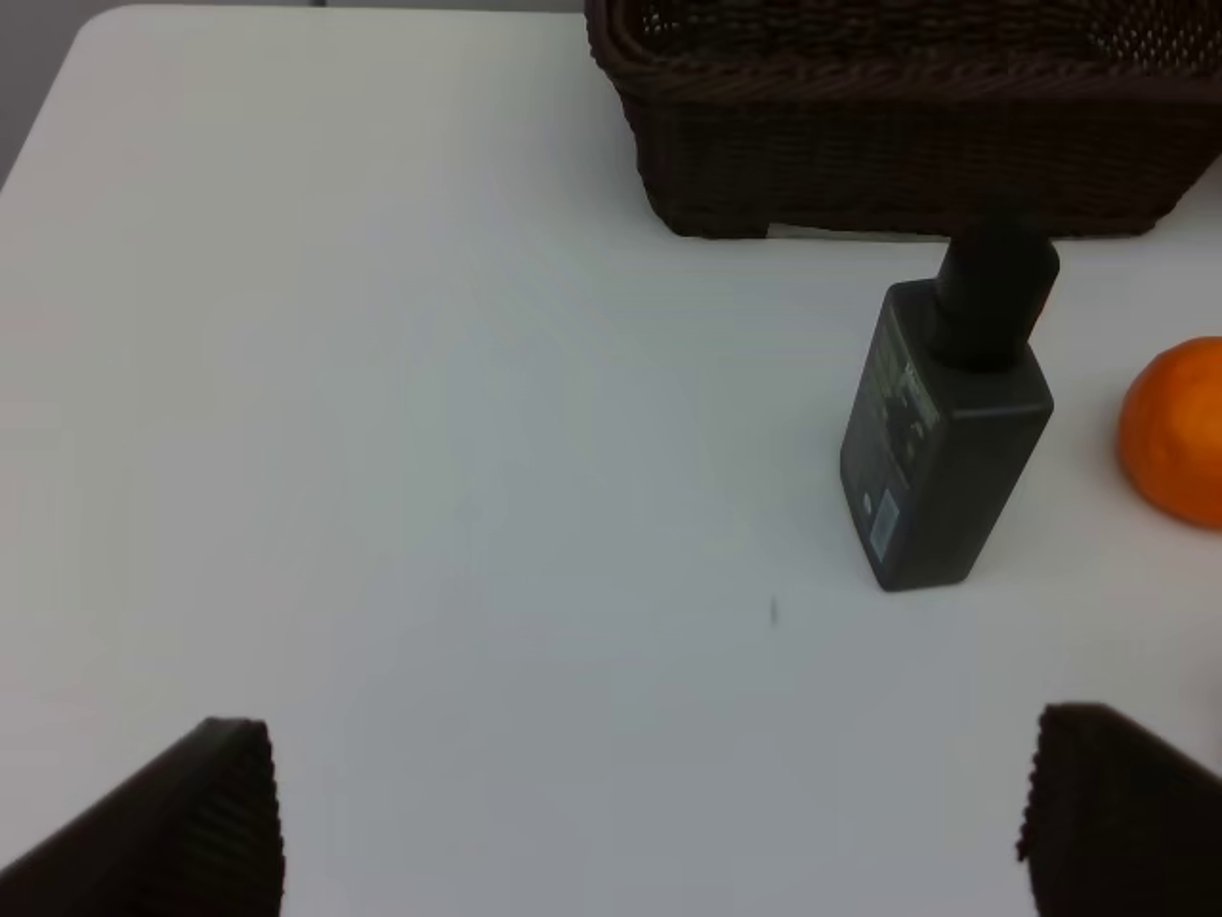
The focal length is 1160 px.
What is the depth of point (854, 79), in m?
0.451
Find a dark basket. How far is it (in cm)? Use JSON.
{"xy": [900, 132], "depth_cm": 48.2}
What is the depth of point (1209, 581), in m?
0.441
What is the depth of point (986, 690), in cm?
41.0
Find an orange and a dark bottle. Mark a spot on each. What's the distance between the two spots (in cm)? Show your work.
Orange: at (1180, 428), depth ≈ 43.5 cm
Dark bottle: at (946, 447), depth ≈ 36.4 cm
Difference across the image ≈ 10.7 cm
Depth difference = 43.5 - 36.4 = 7.1 cm
Straight-line distance = √(difference across the image² + depth difference²) = √(10.7² + 7.1²) = 12.8 cm
